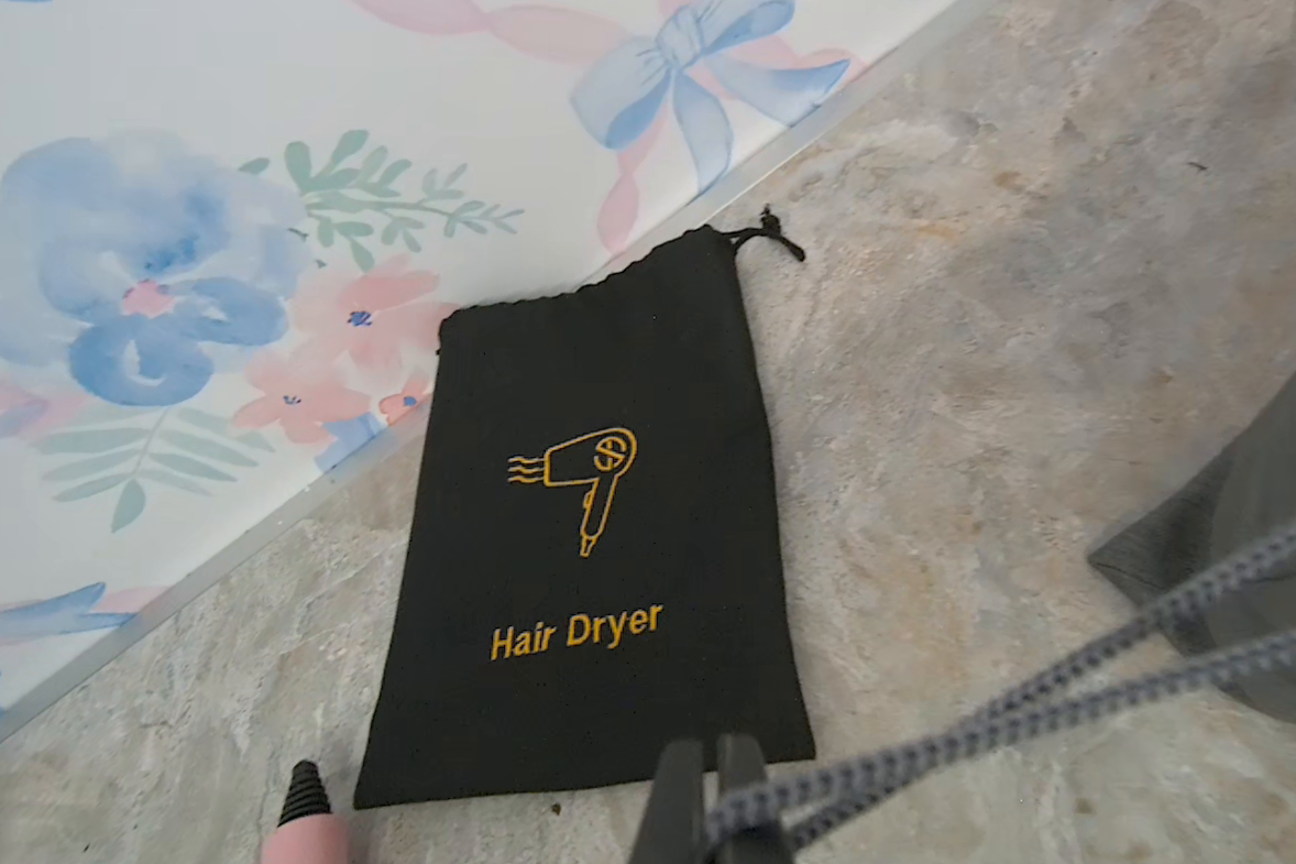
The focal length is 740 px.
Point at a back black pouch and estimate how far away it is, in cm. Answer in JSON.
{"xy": [588, 621], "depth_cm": 33.8}
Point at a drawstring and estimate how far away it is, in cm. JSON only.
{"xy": [771, 221], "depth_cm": 41.3}
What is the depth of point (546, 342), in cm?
42.2
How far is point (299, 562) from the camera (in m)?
0.436
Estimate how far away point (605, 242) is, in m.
0.472
